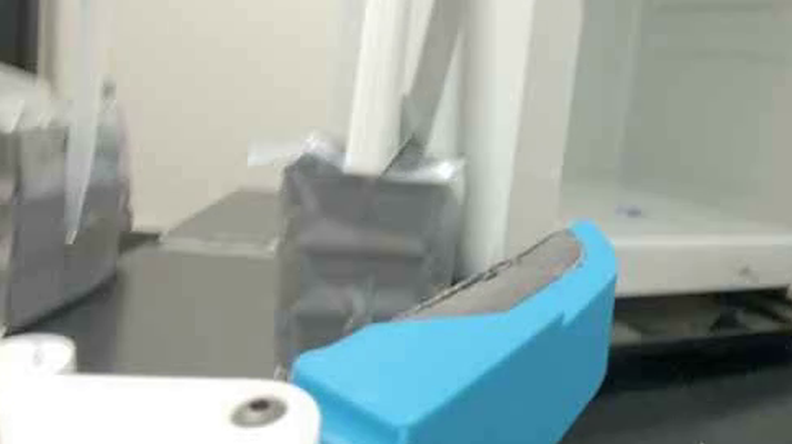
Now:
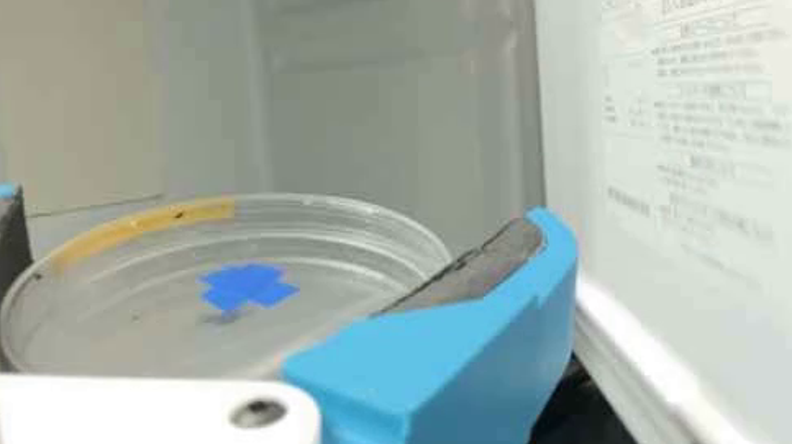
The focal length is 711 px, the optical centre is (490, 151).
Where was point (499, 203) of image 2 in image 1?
out of view
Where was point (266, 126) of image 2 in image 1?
[630, 92]
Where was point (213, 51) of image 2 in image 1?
[609, 30]
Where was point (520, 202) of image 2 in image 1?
out of view
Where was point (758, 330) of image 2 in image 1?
out of view
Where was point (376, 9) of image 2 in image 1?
[755, 18]
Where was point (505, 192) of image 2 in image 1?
out of view
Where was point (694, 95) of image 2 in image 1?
out of view
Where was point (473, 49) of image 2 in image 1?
out of view
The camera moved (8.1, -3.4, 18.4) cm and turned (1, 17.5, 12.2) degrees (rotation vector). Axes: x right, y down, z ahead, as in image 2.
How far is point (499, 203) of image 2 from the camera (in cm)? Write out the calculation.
In image 1: out of view, so can't triangulate
Estimated depth ≈ 41.9 cm
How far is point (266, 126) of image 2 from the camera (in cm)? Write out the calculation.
In image 1: (630, 92)
Lens distortion: small
Without the rotation = (630, 92) rotated by (-1, -17.5, -12.2) degrees = (398, 100)
Parallax in x = 398 − 266 = 132 px
Pixels from centre = 398 − 490 = -92 px
Depth = (focal length × move right − pixels from centre × move ahead) ÷ parallax = (711 × 8.1 − (-92) × 18.4) ÷ 132 = (5759.1 − (-1692.8)) ÷ 132 = 7451.9 ÷ 132 = 56.5 cm
